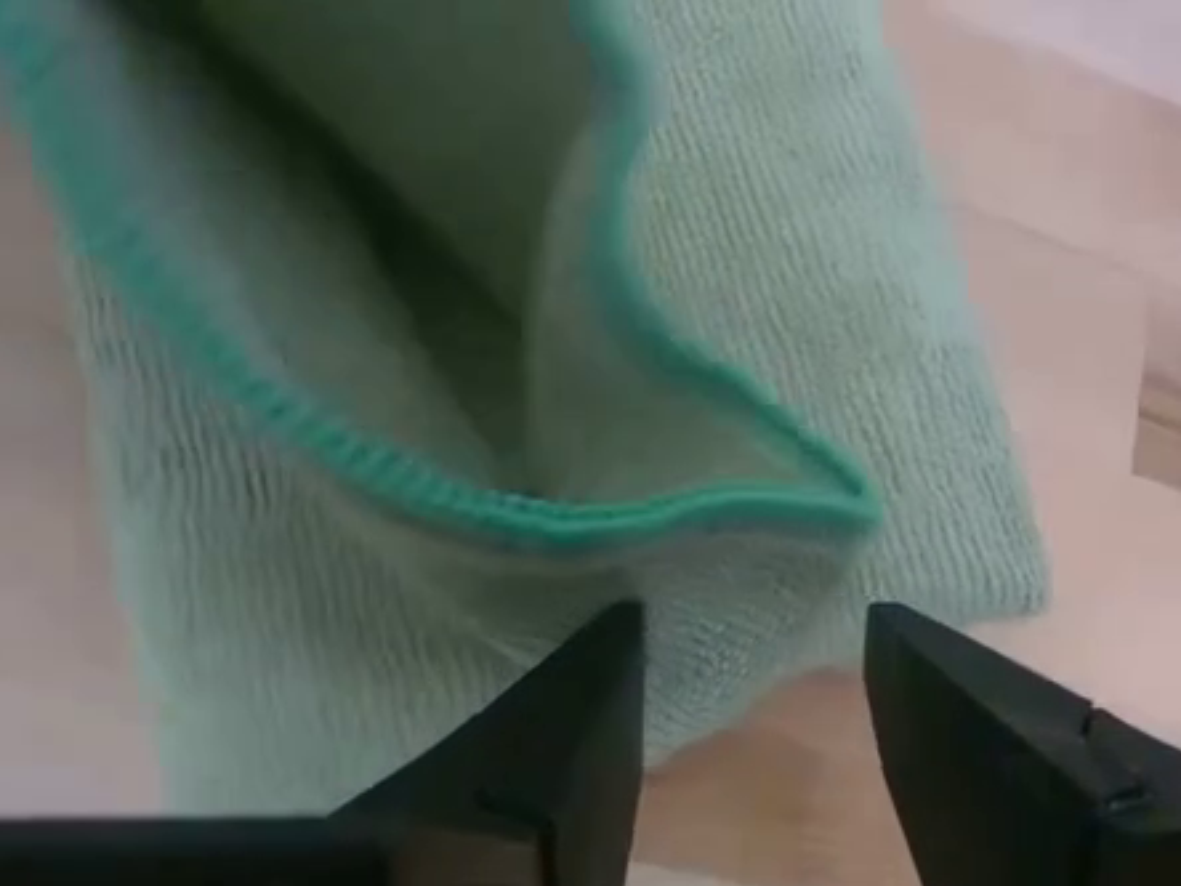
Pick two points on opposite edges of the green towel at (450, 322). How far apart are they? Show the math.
Real size ≈ 12.8 cm
Endpoints: (93, 429), (927, 181)
Apparent size = √((927 - 93)² + (429 - 181)²) = 870 px
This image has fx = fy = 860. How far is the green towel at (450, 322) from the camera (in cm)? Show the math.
Distance from the camera = focal length · real size / apparent size = 860 · 12.8 / 870 = 12.7 cm
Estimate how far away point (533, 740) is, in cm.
6.8
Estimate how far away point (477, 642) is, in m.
0.118
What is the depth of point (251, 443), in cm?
11.2
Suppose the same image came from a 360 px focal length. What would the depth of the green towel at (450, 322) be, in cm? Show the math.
Distance from the camera = focal length · real size / apparent size = 360 · 12.8 / 870 = 5.3 cm
